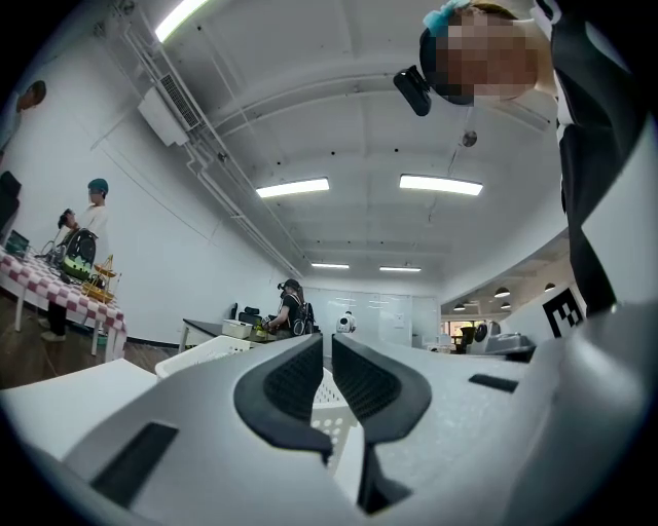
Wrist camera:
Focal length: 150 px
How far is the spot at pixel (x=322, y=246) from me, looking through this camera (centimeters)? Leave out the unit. 529.2
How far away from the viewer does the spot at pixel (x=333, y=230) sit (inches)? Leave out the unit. 175.9
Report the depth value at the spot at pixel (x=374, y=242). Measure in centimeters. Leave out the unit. 480.1
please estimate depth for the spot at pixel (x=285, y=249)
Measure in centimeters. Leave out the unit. 511.4
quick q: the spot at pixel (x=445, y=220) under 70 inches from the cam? No
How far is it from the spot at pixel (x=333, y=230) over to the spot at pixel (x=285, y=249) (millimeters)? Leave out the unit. 1800
